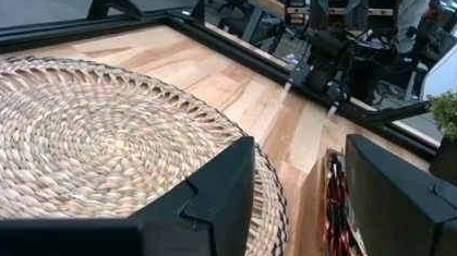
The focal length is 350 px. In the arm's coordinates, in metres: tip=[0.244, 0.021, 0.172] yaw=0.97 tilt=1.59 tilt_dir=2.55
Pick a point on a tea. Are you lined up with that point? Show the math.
Tea: at (339, 220)
Spot straight below the gripper: below the image
Error right in the image ~ 0.111 m
Error up in the image ~ 0.158 m
Image right, in the arm's axes = (cos(yaw), sin(yaw)) = (cos(0.97), sin(0.97)) = (0.565, 0.825)
Image up, in the arm's axes = (-sin(yaw), cos(yaw)) = (-0.825, 0.565)
Move = error right * image right + error up * image up = 0.111 * (0.565, 0.825) + 0.158 * (-0.825, 0.565) = (-0.068, 0.181) m
New position = tip + move = (0.244, 0.021) + (-0.068, 0.181) = (0.176, 0.202) m
Distance to move = sqrt((-0.068)**2 + 0.181**2) = 0.193 m
Lined up (within 0.02 m)? 0.193 >= 0.02, so no
